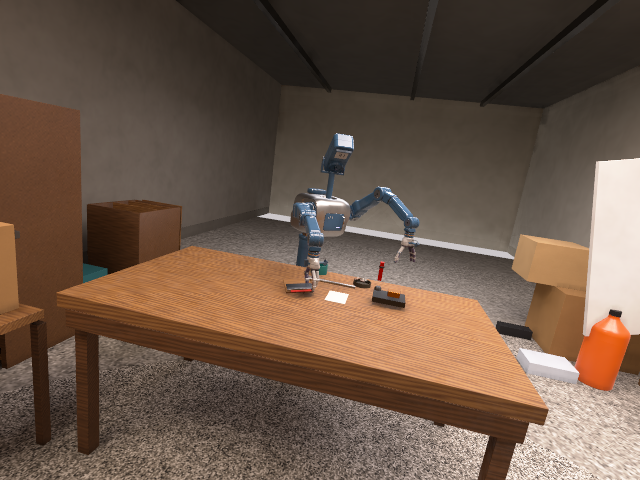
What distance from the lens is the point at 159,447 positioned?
1.638 m

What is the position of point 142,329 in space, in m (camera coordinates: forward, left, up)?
(1.306, 0.677, -0.341)

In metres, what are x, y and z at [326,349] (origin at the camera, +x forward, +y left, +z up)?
(1.207, -0.023, -0.386)

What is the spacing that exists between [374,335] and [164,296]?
894 mm

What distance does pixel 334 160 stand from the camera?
222.7 cm

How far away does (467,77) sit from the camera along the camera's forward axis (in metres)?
5.949

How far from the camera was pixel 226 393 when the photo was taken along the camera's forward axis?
206.6cm

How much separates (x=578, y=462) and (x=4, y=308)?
2.911 metres

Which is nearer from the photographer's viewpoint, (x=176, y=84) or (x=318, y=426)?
(x=318, y=426)

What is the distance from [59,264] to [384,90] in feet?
23.547

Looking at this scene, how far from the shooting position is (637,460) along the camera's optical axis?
1967 mm

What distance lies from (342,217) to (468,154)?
6625 mm

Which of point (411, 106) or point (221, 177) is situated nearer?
point (221, 177)

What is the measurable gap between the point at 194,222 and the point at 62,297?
4498mm

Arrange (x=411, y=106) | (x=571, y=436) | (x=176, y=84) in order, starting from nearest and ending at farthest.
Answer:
(x=571, y=436) < (x=176, y=84) < (x=411, y=106)

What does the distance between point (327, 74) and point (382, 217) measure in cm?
350.6

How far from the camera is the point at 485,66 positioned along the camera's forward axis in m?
5.291

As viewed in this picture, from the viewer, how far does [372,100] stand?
808.8cm

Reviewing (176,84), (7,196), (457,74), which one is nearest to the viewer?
(7,196)

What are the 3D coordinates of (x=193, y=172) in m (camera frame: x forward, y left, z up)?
(5.428, 2.005, 1.070)

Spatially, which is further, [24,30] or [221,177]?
[221,177]

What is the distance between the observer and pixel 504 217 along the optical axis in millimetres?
7938

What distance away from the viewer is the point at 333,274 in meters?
2.064
